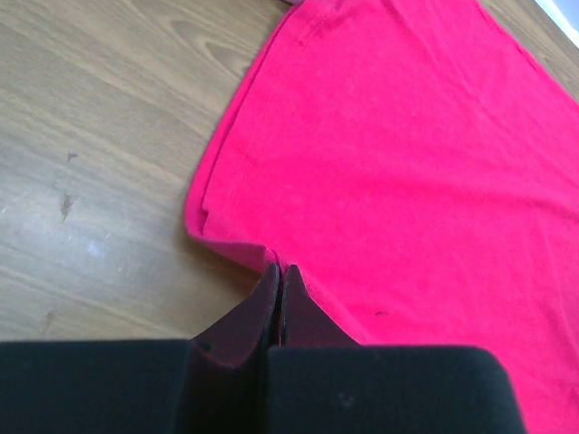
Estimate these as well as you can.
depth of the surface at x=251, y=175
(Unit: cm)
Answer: 25.2 centimetres.
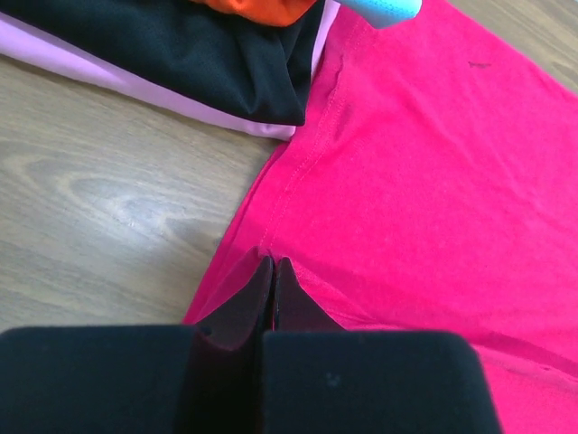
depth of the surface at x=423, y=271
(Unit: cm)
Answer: 23.2 centimetres.
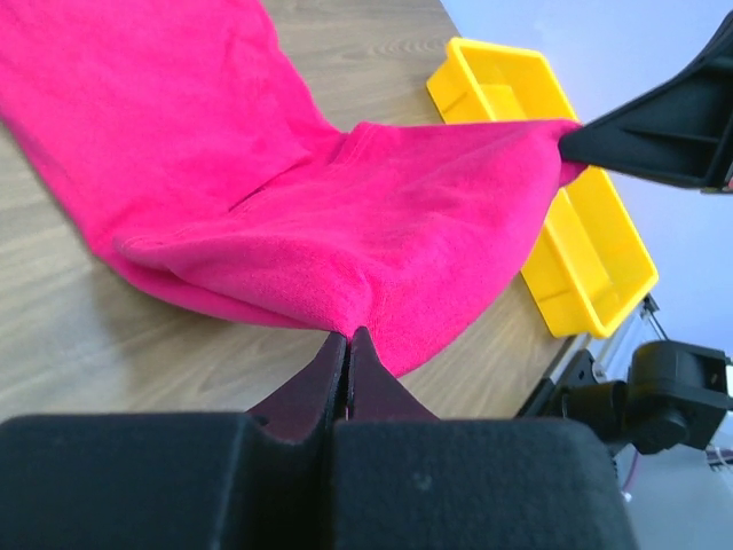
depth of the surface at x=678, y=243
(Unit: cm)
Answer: 65.7 centimetres.
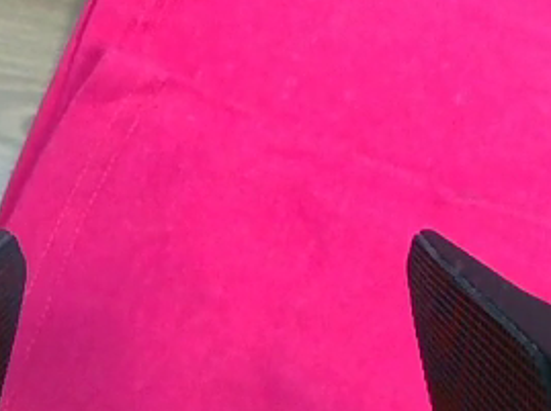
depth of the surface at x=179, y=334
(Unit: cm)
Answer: 24.4 centimetres.
